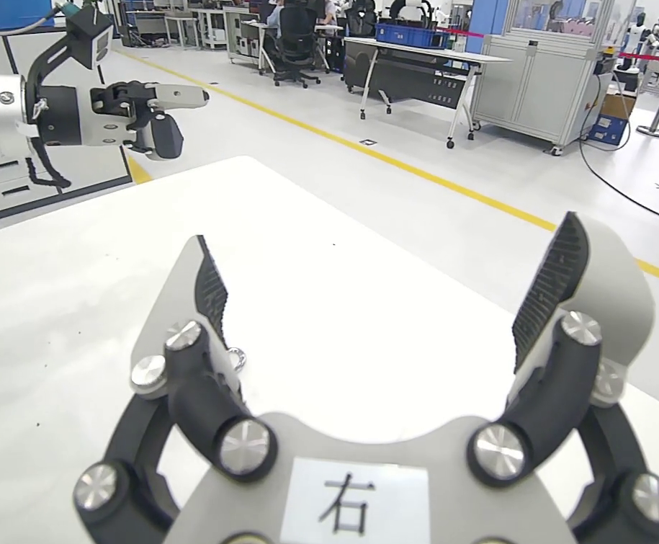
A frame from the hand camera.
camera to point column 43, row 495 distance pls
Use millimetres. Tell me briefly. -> The range from the camera to point column 43, row 495 is 323 millimetres.
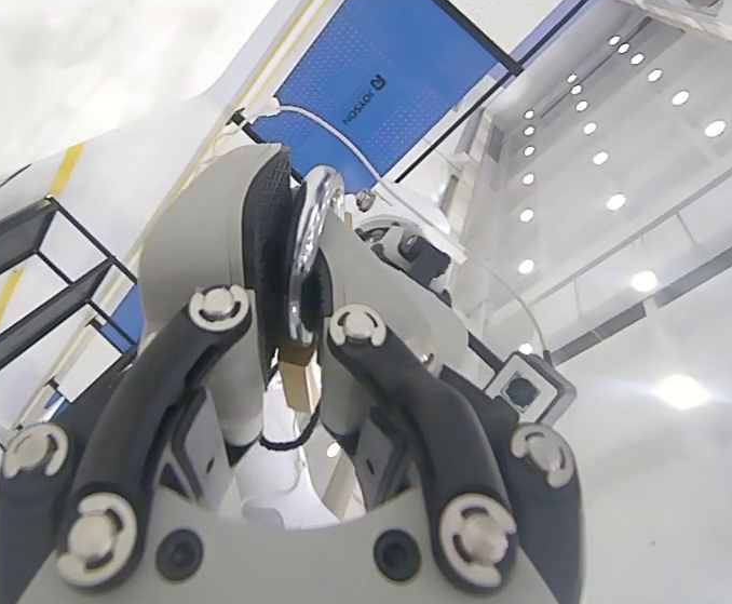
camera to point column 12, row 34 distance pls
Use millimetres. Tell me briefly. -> The range from the camera to point column 12, row 34 is 233 millimetres.
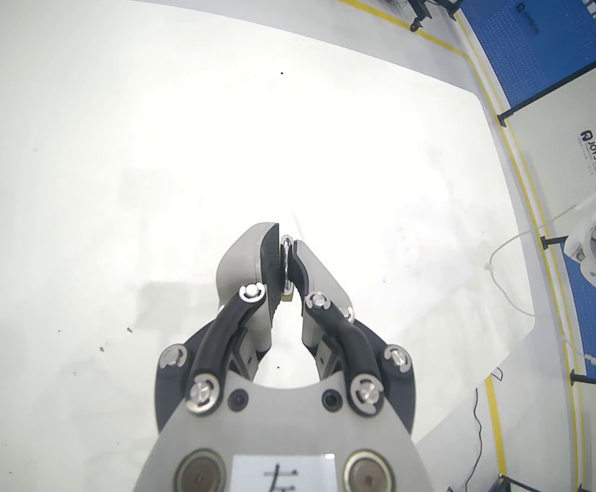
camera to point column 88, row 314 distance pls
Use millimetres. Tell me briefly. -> The range from the camera to point column 88, row 314 is 169 millimetres.
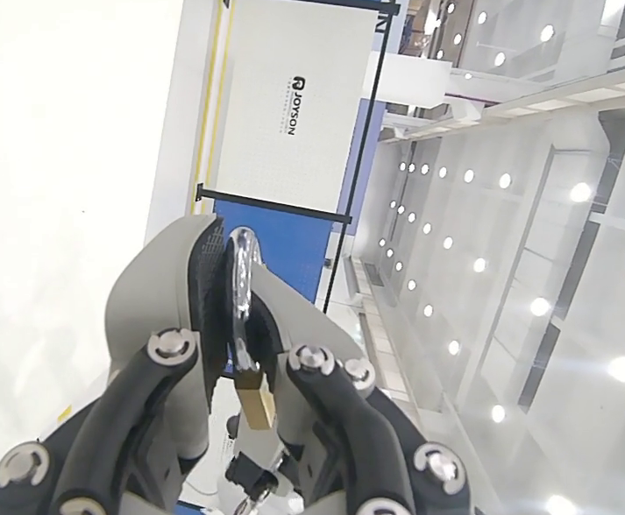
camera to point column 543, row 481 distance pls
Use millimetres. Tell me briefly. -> The range from the camera to point column 543, row 481 is 8360 millimetres.
